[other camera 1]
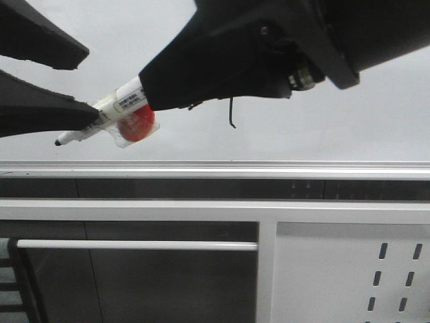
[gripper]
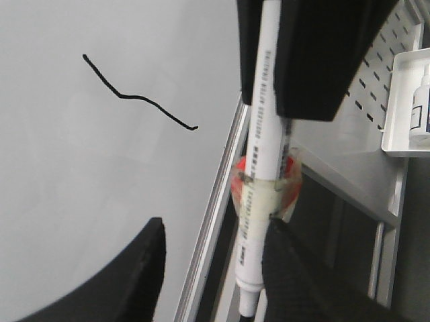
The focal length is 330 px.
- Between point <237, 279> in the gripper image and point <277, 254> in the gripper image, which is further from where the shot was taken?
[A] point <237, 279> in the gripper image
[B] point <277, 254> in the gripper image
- A
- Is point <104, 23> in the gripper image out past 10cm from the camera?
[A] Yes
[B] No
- A
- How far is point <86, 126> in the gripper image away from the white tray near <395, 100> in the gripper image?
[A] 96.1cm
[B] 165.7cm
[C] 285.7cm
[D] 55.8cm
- D
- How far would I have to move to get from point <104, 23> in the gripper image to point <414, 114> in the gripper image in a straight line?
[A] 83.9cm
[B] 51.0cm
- B
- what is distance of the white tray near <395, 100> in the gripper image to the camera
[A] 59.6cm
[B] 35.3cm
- A
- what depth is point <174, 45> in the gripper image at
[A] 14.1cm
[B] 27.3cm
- B
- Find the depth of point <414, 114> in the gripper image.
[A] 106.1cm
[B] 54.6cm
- B
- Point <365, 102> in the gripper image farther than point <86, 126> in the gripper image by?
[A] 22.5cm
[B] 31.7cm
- B
